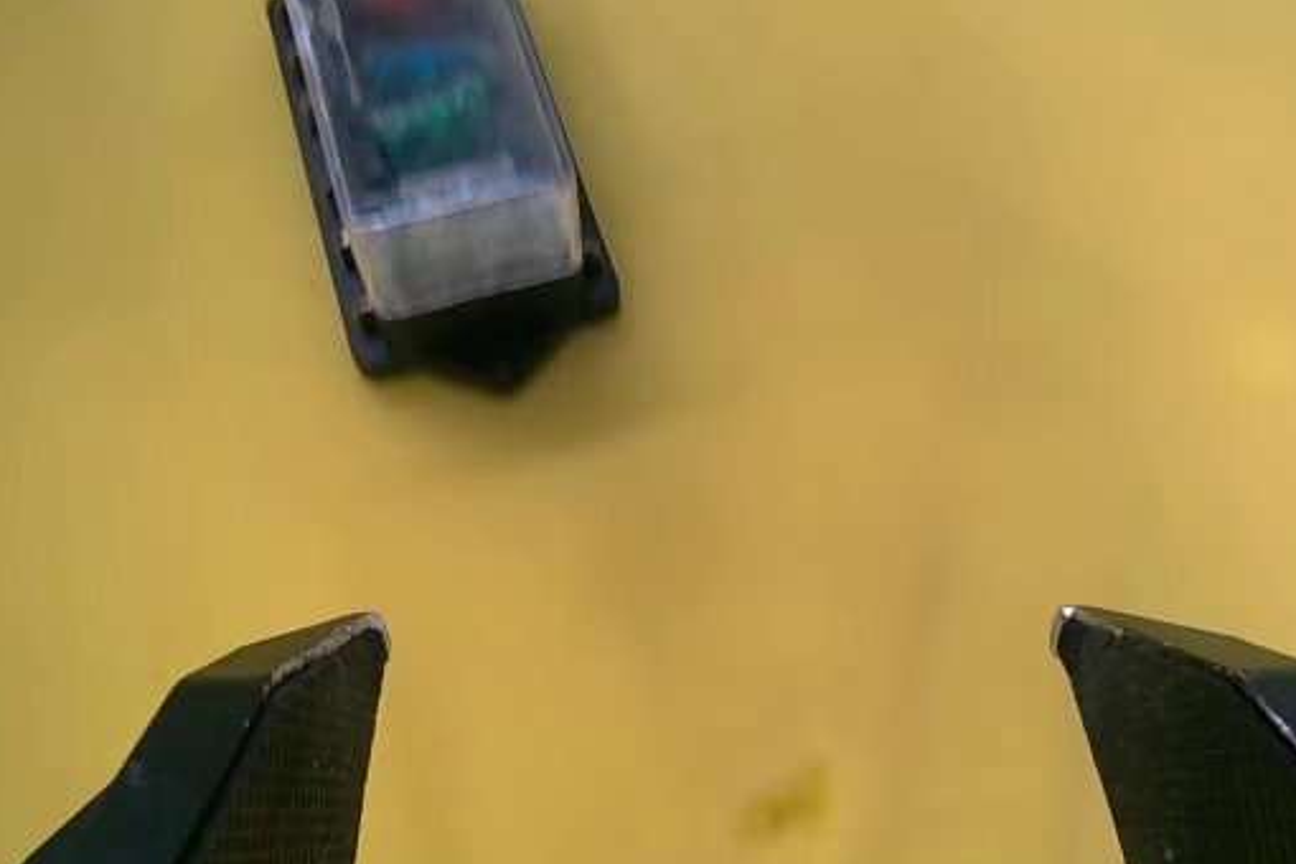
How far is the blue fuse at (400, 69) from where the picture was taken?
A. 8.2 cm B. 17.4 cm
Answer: B. 17.4 cm
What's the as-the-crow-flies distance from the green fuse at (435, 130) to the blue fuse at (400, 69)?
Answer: 1.6 cm
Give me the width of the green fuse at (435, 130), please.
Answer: 1.9 cm
